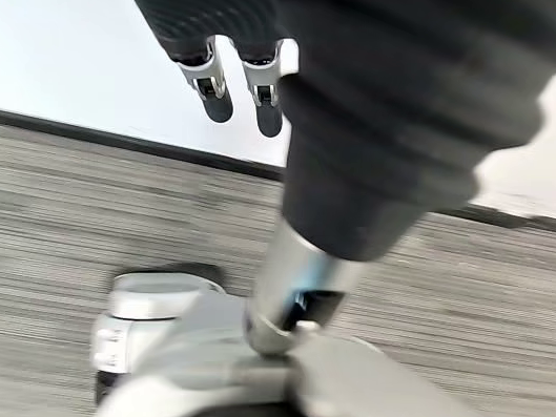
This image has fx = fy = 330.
Taking depth into account, the spot at (85, 232) and the spot at (127, 261) are 8.4 cm apart.
Ranking the spot at (357, 200) and the spot at (74, 213) by depth, the farther comes out as the spot at (74, 213).
The distance between the camera and the spot at (508, 276) comes out to 58.2 cm.
In the comparison between the spot at (302, 157) and the spot at (127, 261), the closer to the camera is the spot at (302, 157).
The depth of the spot at (409, 256) is 57.8 cm.
The range from the camera to the spot at (85, 232) is 55.2 cm.
